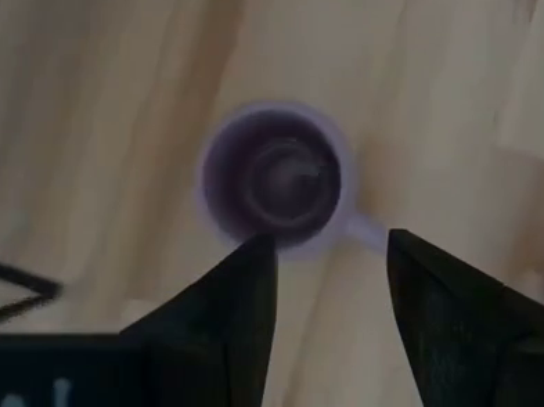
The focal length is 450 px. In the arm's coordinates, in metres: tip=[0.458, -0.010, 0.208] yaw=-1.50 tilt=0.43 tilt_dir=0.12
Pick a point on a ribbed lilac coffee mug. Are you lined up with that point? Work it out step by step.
Ribbed lilac coffee mug: pixel (276, 164)
Spot straight below the gripper: (321, 227)
Offset right in the image ≈ -0.032 m
Offset up in the image ≈ 0.044 m
Image right, in the arm's axes = (cos(yaw), sin(yaw)) = (cos(-1.50), sin(-1.50)) = (0.071, -0.997)
Image up, in the arm's axes = (-sin(yaw), cos(yaw)) = (0.997, 0.071)
Move = offset right × image right + offset up × image up = -0.032 × (0.071, -0.997) + 0.044 × (0.997, 0.071) = (0.042, 0.035) m
Goal = tip + move = (0.458, -0.010) + (0.042, 0.035) = (0.500, 0.025) m
Length of the move = √(0.042² + 0.035²) = 0.055 m
Lined up (within 0.02 m)? 0.055 ≥ 0.02, so no
